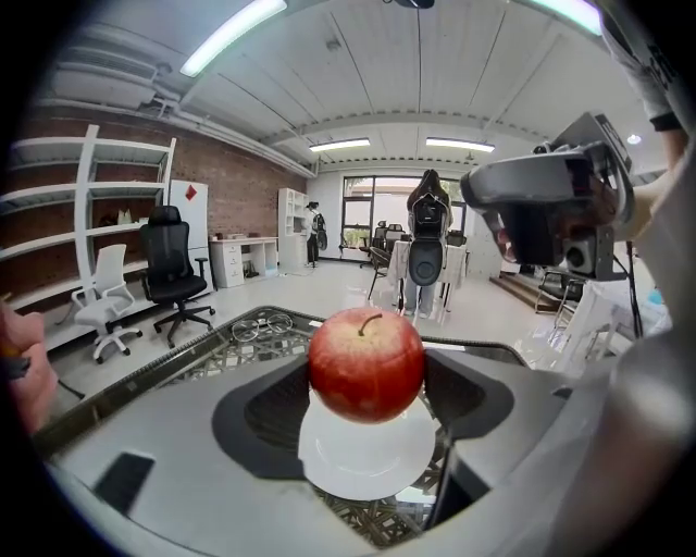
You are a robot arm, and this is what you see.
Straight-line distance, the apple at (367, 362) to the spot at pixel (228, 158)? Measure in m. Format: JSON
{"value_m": 3.36}
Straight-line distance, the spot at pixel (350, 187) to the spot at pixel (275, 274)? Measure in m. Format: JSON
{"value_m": 2.80}
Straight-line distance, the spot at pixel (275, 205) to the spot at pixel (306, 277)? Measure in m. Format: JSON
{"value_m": 1.79}
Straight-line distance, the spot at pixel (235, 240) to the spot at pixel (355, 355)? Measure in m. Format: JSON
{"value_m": 2.65}
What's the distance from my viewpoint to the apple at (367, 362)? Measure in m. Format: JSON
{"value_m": 0.07}
